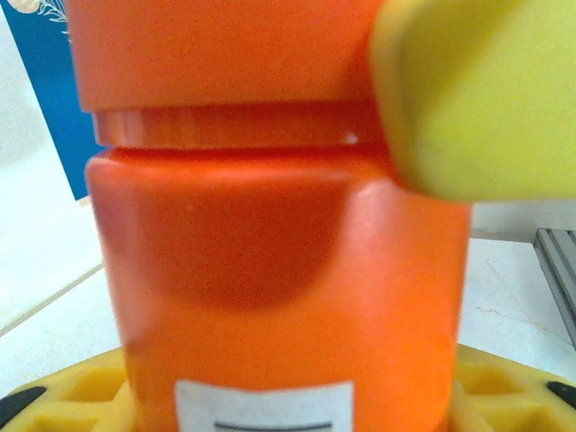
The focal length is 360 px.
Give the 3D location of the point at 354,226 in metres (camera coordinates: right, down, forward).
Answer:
(0.008, 0.001, 0.045)

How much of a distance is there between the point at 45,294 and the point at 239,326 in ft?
2.147

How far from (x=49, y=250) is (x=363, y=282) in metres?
0.656

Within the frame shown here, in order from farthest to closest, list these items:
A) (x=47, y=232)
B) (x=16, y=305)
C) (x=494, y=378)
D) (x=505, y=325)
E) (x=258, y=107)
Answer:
(x=47, y=232), (x=16, y=305), (x=505, y=325), (x=494, y=378), (x=258, y=107)

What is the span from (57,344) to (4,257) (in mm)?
158

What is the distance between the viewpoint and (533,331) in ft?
1.330

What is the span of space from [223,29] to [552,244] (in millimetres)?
683

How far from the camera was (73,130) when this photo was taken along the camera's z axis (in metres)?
0.596

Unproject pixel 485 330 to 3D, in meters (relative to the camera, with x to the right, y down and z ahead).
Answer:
(0.232, 0.135, 0.415)

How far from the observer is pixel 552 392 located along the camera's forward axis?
0.060m

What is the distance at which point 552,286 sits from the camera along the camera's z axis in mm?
481

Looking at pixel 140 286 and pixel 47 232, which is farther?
pixel 47 232

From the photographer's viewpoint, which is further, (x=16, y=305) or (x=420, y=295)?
(x=16, y=305)

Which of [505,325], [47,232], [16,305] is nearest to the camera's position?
[505,325]

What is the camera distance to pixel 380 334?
5.0cm

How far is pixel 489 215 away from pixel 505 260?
126 mm

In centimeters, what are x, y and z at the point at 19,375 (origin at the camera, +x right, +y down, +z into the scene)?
(-32.4, 19.3, 42.6)

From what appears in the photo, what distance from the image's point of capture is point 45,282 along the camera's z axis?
56.5cm

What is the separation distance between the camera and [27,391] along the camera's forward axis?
0.201 feet

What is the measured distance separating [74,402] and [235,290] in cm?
3.8

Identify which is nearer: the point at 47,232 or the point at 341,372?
the point at 341,372

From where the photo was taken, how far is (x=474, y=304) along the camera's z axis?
1.500 feet

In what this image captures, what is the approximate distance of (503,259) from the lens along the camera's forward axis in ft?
1.774
